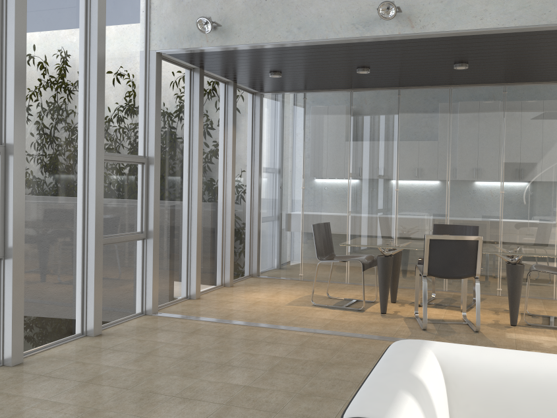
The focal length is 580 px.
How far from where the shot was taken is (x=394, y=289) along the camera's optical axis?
6.83m

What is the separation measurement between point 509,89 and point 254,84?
3.26 meters

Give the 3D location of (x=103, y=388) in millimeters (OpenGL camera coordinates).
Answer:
(-1149, -1182, -3904)

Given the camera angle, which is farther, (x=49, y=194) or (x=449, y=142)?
(x=449, y=142)

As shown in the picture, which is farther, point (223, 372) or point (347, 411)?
point (223, 372)

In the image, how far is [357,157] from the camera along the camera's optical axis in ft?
26.4

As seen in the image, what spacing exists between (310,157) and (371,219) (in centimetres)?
123

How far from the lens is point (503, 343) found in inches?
202

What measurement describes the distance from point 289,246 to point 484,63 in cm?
369

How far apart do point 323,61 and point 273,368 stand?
3387mm

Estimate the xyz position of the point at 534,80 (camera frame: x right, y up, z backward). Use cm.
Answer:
(312, 156, -703)

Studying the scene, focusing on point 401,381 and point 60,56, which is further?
point 60,56

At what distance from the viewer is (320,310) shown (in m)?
6.38

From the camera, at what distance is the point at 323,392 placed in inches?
153

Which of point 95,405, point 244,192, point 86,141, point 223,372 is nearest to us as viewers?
point 95,405

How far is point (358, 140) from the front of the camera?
26.3ft

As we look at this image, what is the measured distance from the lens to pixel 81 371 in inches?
167

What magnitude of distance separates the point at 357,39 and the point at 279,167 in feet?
11.2

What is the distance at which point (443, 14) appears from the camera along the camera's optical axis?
4.91 metres

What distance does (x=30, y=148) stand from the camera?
4569 millimetres

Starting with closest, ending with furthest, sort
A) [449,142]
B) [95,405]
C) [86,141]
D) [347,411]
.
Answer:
1. [347,411]
2. [95,405]
3. [86,141]
4. [449,142]

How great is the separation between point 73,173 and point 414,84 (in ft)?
14.8

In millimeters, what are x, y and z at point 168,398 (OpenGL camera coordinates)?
(-695, -1197, -3738)
